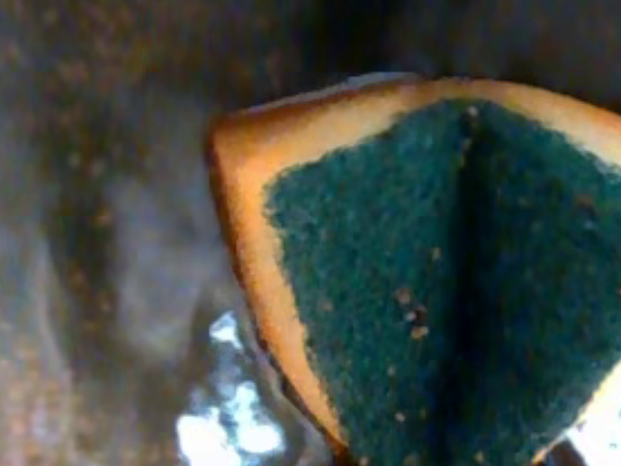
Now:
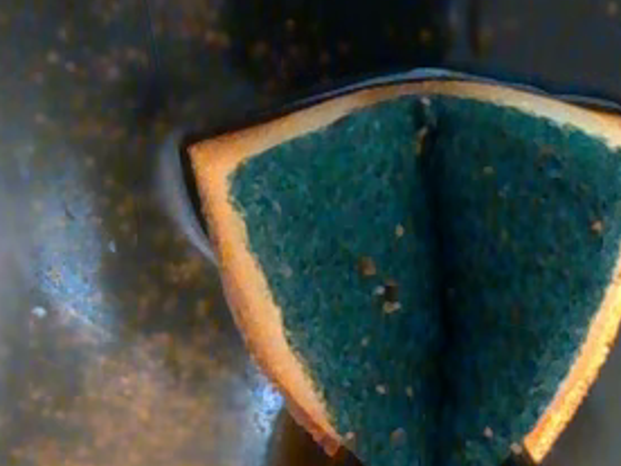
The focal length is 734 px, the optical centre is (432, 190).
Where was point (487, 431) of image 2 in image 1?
on the gripper
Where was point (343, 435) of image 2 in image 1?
on the gripper
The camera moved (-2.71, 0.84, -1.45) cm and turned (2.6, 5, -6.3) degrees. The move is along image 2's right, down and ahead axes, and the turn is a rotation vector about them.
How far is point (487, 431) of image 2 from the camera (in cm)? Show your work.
In image 1: it moves with the camera, so can't triangulate
Estimated depth ≈ 7.6 cm
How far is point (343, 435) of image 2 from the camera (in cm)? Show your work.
In image 1: it moves with the camera, so can't triangulate
Estimated depth ≈ 7.5 cm
